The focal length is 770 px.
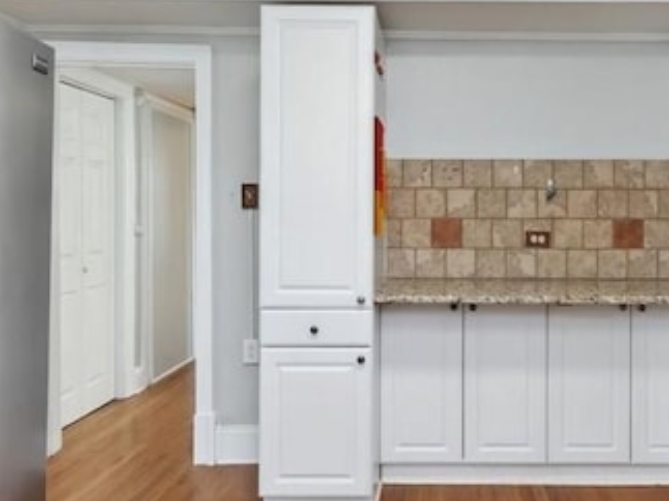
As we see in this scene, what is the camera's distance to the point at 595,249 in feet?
11.9

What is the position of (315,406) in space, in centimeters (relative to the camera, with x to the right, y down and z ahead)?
(-6, 62, 315)

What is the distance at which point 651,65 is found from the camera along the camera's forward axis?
3514 millimetres

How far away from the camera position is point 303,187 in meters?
3.09

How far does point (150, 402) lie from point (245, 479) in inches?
69.0

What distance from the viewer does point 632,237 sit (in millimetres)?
3589

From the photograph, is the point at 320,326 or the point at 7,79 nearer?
the point at 7,79

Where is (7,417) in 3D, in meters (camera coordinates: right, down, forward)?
(-0.86, 0.44, 2.24)

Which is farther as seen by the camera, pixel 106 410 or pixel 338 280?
pixel 106 410

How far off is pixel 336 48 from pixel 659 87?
1.65 m

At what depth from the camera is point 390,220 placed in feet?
12.3

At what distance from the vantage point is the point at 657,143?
3552 mm

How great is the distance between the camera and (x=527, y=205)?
3653 millimetres

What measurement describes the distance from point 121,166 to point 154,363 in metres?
1.46

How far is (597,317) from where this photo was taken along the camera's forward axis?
3.30 m

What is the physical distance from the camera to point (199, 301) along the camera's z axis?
12.6 feet

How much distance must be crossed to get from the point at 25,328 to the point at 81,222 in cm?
266

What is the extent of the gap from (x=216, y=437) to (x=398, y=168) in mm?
1550

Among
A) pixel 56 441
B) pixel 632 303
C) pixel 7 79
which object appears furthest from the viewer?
pixel 56 441

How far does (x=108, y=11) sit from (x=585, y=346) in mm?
2579

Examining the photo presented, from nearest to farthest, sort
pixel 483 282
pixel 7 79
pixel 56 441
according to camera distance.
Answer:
pixel 7 79
pixel 483 282
pixel 56 441

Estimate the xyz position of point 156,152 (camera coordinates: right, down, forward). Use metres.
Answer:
(-1.27, -0.73, 5.77)
